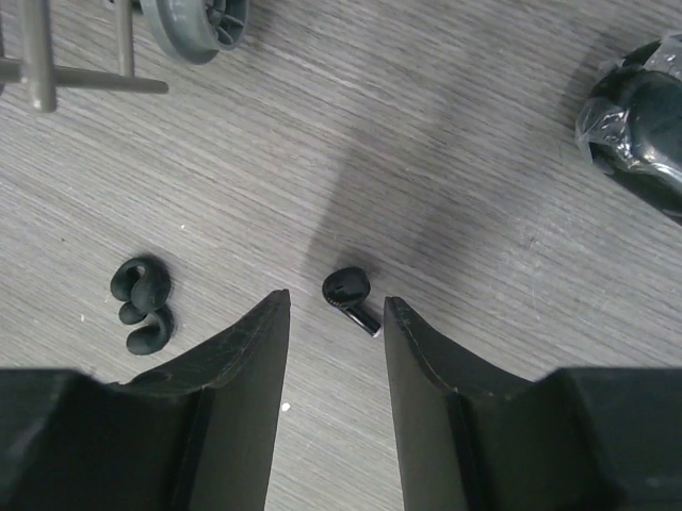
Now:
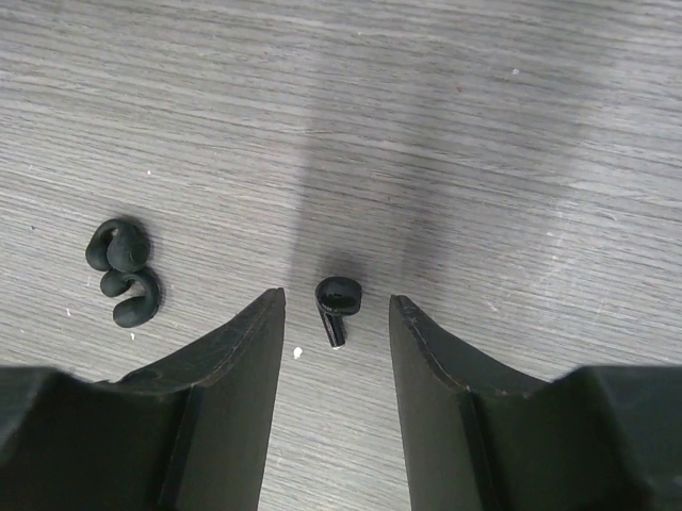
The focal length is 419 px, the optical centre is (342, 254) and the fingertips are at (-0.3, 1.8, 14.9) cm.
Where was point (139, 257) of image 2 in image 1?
[160, 299]
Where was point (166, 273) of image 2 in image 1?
[181, 312]
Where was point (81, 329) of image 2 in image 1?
[93, 335]
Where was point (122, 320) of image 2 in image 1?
[134, 350]
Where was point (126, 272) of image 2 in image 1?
[145, 310]
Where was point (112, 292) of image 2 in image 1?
[129, 321]
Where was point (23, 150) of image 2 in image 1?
[66, 172]
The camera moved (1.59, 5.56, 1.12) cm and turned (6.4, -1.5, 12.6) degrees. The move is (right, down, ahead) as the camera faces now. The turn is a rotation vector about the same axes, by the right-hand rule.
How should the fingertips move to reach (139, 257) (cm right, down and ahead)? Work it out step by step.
Match in image 1: (160, 299)
Lens distortion: small
With the camera's turn undone = (160, 299) rotated by (-6.4, 1.5, -12.6) degrees = (188, 384)
Parallax in y = 384 - 257 = 127 px
Pixels from centre = 384 - 254 = 130 px
Depth = (focal length × move down - pixels from centre × move ahead) / parallax = (419 × 5.56 - 130 × 1.12) / 127 = (2329.64 - 145.6) / 127 = 2184.04 / 127 = 17.2 cm
Right of the camera = (x - centre x) × depth / focal length = (139 - 342) × 17.2 / 419 = -8.3 cm
Down from the camera = (y - centre y) × depth / focal length = (257 - 254) × 17.2 / 419 = 0.1 cm
Offset = (right, down, depth) - fingertips = (-8.3, 0.1, 17.2) - (-0.3, 1.8, 14.9) = (-8.0, -1.7, 2.3) cm
Between the fingers? no
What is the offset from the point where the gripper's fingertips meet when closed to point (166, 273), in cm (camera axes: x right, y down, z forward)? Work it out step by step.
Match in image 1: (181, 312)
Lens distortion: small
With the camera's turn undone = (181, 312) rotated by (-6.4, 1.5, -12.6) degrees = (211, 393)
Parallax in y = 393 - 273 = 120 px
Pixels from centre = 393 - 254 = 139 px
Depth = (focal length × move down - pixels from centre × move ahead) / parallax = (419 × 5.56 - 139 × 1.12) / 120 = (2329.64 - 155.68) / 120 = 2173.96 / 120 = 18.1 cm
Right of the camera = (x - centre x) × depth / focal length = (166 - 342) × 18.1 / 419 = -7.6 cm
Down from the camera = (y - centre y) × depth / focal length = (273 - 254) × 18.1 / 419 = 0.8 cm
Offset = (right, down, depth) - fingertips = (-7.6, 0.8, 18.1) - (-0.3, 1.8, 14.9) = (-7.3, -1.0, 3.2) cm
Between the fingers? no
